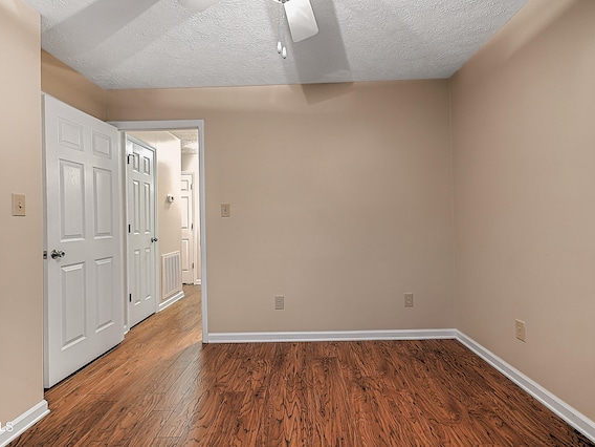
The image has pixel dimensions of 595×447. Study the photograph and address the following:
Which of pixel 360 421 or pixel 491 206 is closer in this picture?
pixel 360 421

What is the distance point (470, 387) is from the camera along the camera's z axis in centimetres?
228

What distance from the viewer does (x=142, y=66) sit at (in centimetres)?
281

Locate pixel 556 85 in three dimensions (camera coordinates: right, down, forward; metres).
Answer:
(1.41, -0.75, 1.94)

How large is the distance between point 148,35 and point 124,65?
0.58 m

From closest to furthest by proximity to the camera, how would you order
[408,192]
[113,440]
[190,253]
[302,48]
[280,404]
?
[113,440] < [280,404] < [302,48] < [408,192] < [190,253]

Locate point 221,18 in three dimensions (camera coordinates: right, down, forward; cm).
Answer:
(-46, -125, 216)

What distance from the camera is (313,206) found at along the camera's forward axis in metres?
3.28

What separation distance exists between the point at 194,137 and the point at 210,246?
2.61m

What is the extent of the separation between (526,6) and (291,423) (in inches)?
109

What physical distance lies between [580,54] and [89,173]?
3275 mm

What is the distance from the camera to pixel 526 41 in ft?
7.13

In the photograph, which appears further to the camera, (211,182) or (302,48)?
(211,182)

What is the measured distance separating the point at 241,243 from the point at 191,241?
338 cm

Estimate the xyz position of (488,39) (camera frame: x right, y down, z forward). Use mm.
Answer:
(1364, -1312, 2536)

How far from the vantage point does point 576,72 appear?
181 cm

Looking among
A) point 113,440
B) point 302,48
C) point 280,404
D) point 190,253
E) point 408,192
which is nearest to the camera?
point 113,440

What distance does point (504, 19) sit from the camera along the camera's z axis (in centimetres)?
229

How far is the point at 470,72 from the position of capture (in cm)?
285

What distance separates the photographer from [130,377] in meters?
2.54

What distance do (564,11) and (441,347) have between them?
2457mm

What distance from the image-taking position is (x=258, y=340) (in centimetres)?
326
